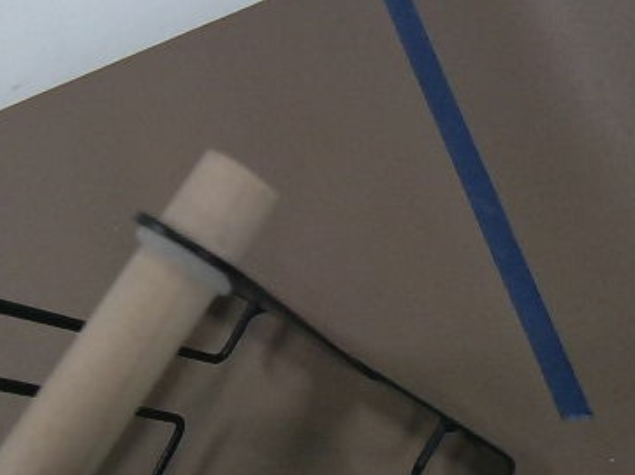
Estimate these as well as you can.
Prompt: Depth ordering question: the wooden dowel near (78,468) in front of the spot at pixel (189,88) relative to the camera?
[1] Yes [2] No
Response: [1]

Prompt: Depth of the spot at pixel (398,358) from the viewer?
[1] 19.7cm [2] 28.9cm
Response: [2]

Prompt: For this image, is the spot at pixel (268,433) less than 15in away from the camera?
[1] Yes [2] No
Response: [1]

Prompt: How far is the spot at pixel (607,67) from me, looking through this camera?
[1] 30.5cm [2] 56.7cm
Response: [1]

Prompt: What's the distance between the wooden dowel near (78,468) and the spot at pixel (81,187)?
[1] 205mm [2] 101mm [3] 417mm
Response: [1]

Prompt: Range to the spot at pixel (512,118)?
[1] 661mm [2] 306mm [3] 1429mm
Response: [2]

